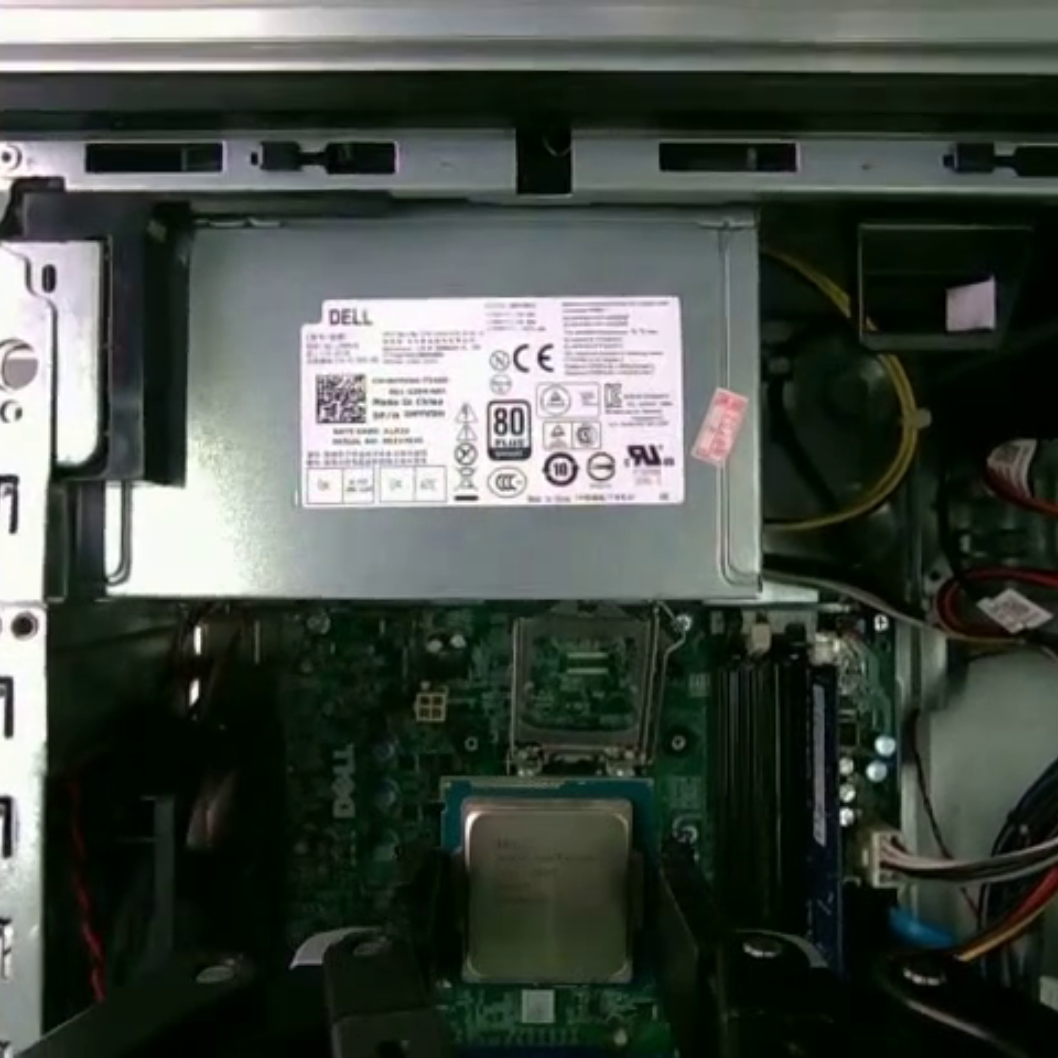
Relative to the camera, the white label at pixel (441, 402) sits at a depth of 17.8 cm.
The span of the white label at pixel (441, 402) along its longest direction is 7.7 cm.
The span of the white label at pixel (441, 402) from edge to edge is 4.2 cm.
